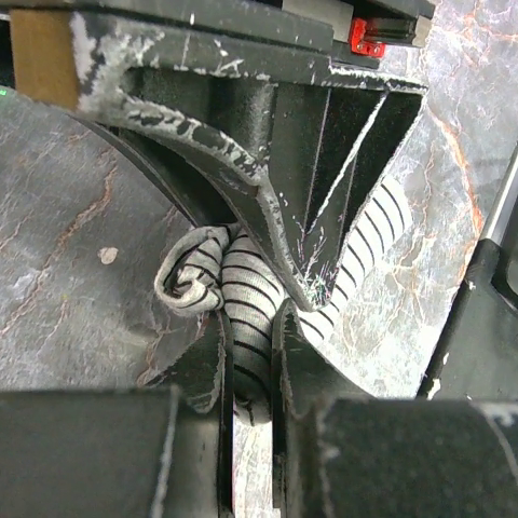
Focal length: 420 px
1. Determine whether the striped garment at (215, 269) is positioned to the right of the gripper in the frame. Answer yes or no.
No.
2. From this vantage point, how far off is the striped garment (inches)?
5.3 inches.
